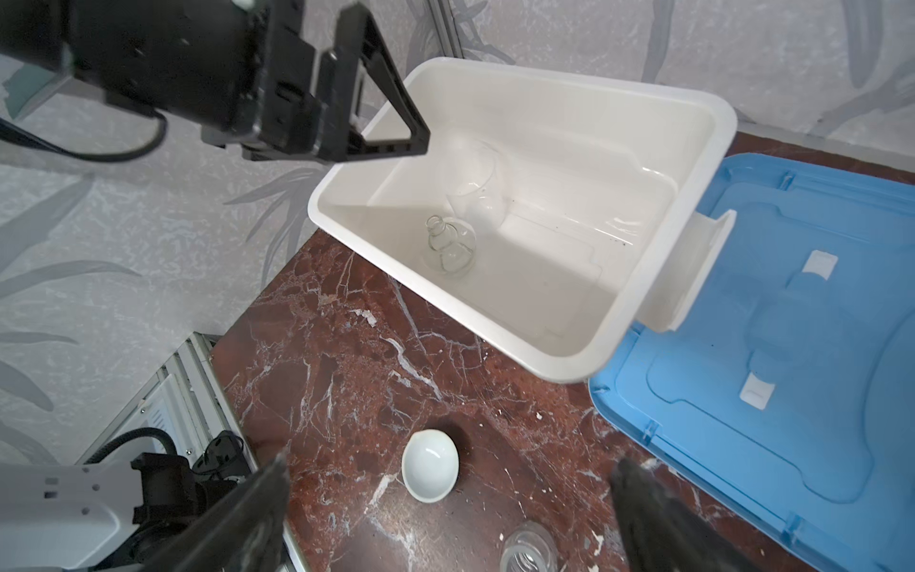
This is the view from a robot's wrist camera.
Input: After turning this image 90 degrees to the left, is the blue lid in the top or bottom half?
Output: Top.
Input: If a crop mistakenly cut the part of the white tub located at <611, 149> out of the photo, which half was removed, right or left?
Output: Right.
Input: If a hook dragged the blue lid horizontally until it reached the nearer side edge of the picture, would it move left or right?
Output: Right.
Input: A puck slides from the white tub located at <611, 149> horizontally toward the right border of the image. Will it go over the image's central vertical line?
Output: No.
